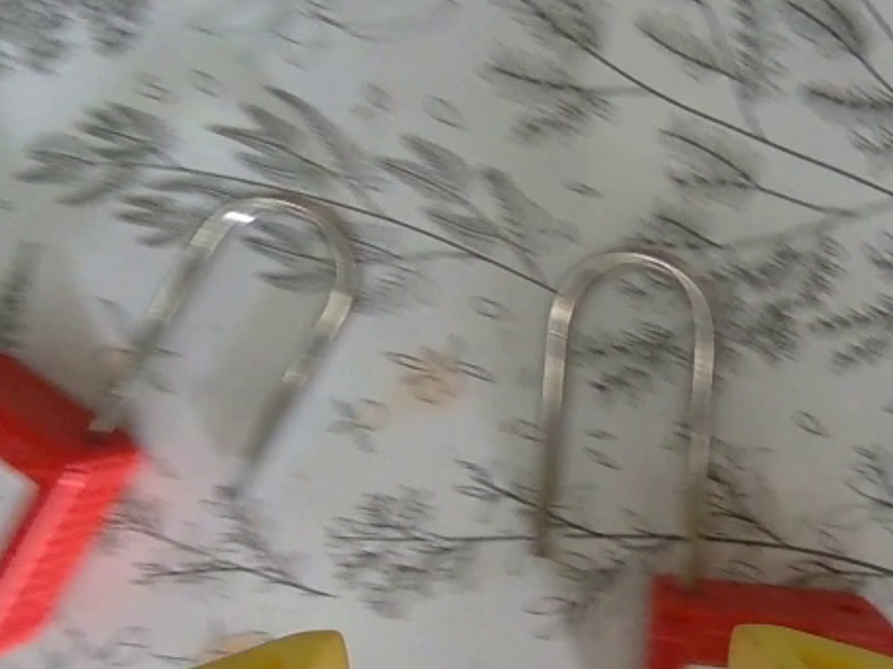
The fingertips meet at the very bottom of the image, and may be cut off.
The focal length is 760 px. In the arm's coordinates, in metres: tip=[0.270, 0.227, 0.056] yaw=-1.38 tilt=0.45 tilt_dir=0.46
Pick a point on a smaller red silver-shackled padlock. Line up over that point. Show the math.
Smaller red silver-shackled padlock: at (16, 469)
Spot straight below the gripper: (569, 567)
Gap right in the picture ≈ -0.094 m
Gap up in the picture ≈ 0.020 m
Picture right, in the arm's axes = (cos(yaw), sin(yaw)) = (cos(-1.38), sin(-1.38)) = (0.190, -0.982)
Picture up, in the arm's axes = (-sin(yaw), cos(yaw)) = (0.982, 0.190)
Move = gap right × picture right + gap up × picture up = -0.094 × (0.190, -0.982) + 0.020 × (0.982, 0.190) = (0.002, 0.096) m
New position = tip + move = (0.270, 0.227) + (0.002, 0.096) = (0.272, 0.323) m
Distance to move = √(0.002² + 0.096²) = 0.096 m
Already lined up (within 0.02 m)? 0.096 ≥ 0.02, so no
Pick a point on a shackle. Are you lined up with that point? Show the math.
Shackle: at (600, 265)
Spot straight below the gripper: (569, 567)
Gap right in the picture ≈ 0.007 m
Gap up in the picture ≈ 0.055 m
Picture right, in the arm's axes = (cos(yaw), sin(yaw)) = (cos(-1.38), sin(-1.38)) = (0.190, -0.982)
Picture up, in the arm's axes = (-sin(yaw), cos(yaw)) = (0.982, 0.190)
Move = gap right × picture right + gap up × picture up = 0.007 × (0.190, -0.982) + 0.055 × (0.982, 0.190) = (0.055, 0.004) m
New position = tip + move = (0.270, 0.227) + (0.055, 0.004) = (0.325, 0.231) m
Distance to move = √(0.055² + 0.004²) = 0.055 m
Lined up (within 0.02 m)? 0.055 ≥ 0.02, so no
